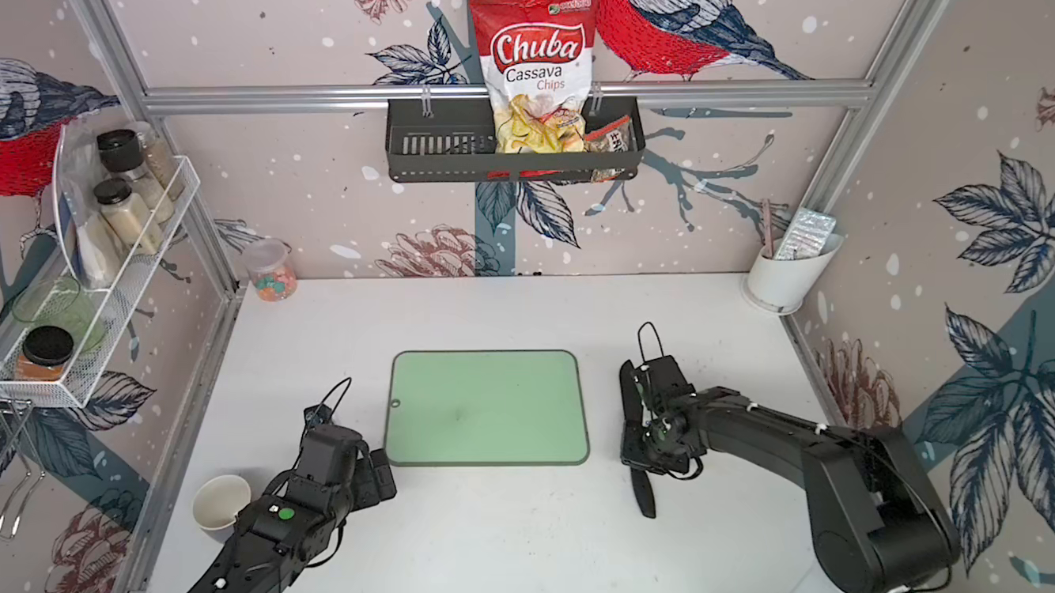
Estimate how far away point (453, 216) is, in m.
1.169
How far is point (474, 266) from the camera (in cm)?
125.7
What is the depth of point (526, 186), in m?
1.129
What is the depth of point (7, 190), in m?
0.716
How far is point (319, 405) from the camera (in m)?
0.767
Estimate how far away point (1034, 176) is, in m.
0.693
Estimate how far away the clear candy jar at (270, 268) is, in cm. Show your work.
True span ~ 13.5 cm
Opposite edges: (264, 236), (277, 301)
Span in pixels = sqrt((277 - 264)**2 + (301 - 236)**2) = 66 px
Focal length ~ 570 px
Distance from the camera = focal length * true span / span in pixels = 570 * 13.5 / 66 = 116.6 cm
